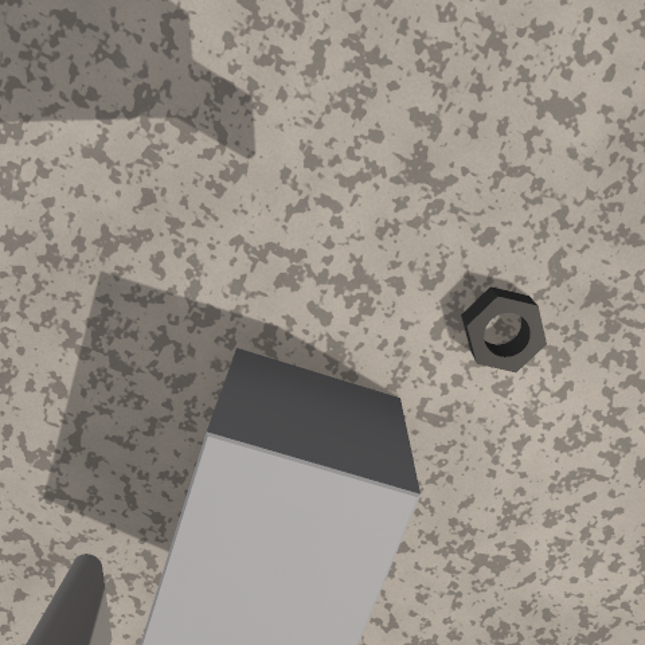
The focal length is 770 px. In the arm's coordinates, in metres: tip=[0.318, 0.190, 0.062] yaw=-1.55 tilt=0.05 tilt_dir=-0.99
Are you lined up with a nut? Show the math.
Nut: pixel (512, 348)
Spot straight below the gripper: (376, 322)
Gap right in the picture ~ 0.049 m
Gap up in the picture ~ -0.008 m
Picture right, in the arm's axes = (cos(yaw), sin(yaw)) = (cos(-1.55), sin(-1.55)) = (0.021, -1.000)
Picture up, in the arm's axes = (-sin(yaw), cos(yaw)) = (1.000, 0.021)
Move = gap right * picture right + gap up * picture up = 0.049 * (0.021, -1.000) + (-0.008) * (1.000, 0.021) = (-0.007, -0.049) m
New position = tip + move = (0.318, 0.190) + (-0.007, -0.049) = (0.311, 0.141) m
Distance to move = sqrt((-0.007)**2 + (-0.049)**2) = 0.049 m
Lined up (within 0.02 m)? 0.049 >= 0.02, so no
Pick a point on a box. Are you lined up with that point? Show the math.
Box: pixel (286, 512)
Spot straight below the gripper: (376, 322)
Gap right in the picture ~ -0.030 m
Gap up in the picture ~ -0.034 m
Picture right, in the arm's axes = (cos(yaw), sin(yaw)) = (cos(-1.55), sin(-1.55)) = (0.021, -1.000)
Picture up, in the arm's axes = (-sin(yaw), cos(yaw)) = (1.000, 0.021)
Move = gap right * picture right + gap up * picture up = -0.030 * (0.021, -1.000) + (-0.034) * (1.000, 0.021) = (-0.035, 0.029) m
New position = tip + move = (0.318, 0.190) + (-0.035, 0.029) = (0.283, 0.219) m
Distance to move = sqrt((-0.035)**2 + 0.029**2) = 0.045 m
Lined up (within 0.02 m)? 0.045 >= 0.02, so no
